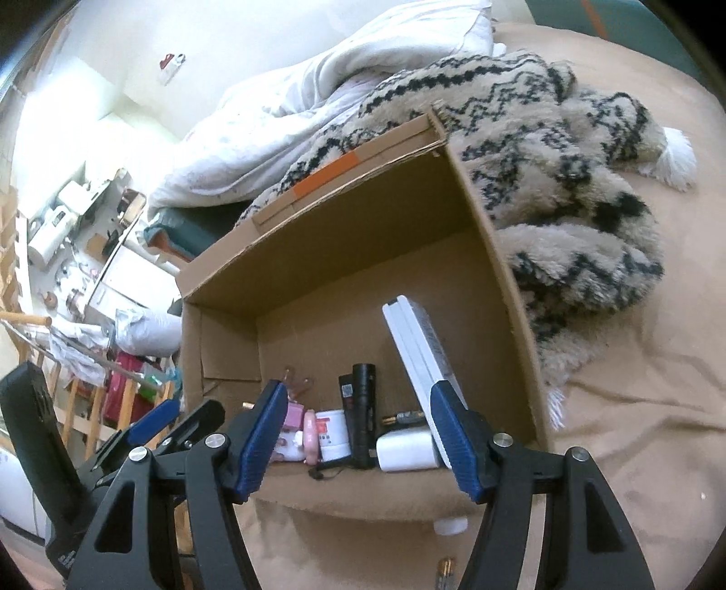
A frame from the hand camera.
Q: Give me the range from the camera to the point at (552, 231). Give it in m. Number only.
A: 0.154
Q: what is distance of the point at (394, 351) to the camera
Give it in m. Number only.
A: 0.232
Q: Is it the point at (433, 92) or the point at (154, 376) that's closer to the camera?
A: point at (433, 92)
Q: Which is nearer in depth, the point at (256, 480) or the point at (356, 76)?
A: point at (256, 480)
